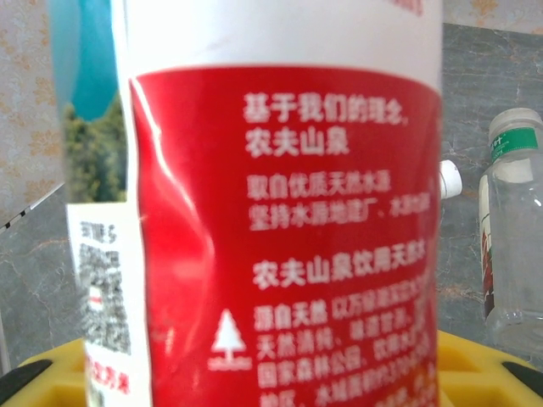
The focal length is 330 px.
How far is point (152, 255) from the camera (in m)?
0.047
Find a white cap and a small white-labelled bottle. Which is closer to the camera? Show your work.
White cap: at (450, 174), depth ≈ 27.4 cm
Small white-labelled bottle: at (512, 184), depth ≈ 24.2 cm
Depths: 24.2 < 27.4
Closer: small white-labelled bottle
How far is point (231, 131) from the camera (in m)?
0.045
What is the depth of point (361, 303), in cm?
4.9
